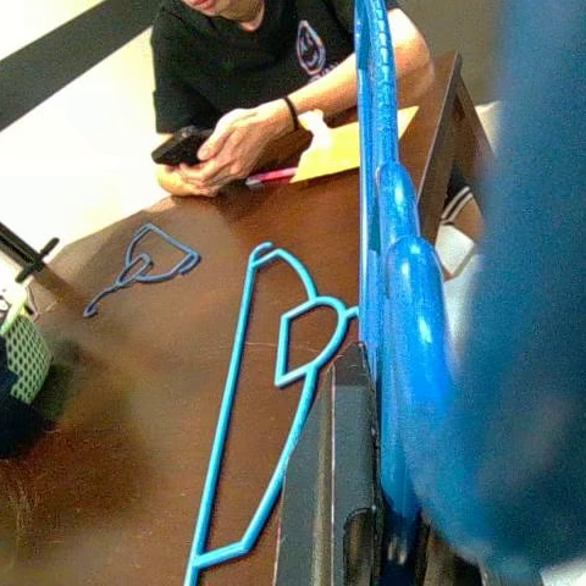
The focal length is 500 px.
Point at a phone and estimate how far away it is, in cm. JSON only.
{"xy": [181, 149], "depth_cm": 66.3}
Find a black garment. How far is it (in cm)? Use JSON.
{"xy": [216, 67], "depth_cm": 90.5}
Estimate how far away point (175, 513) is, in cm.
31.2
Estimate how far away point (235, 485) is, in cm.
30.1
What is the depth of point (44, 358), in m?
0.629
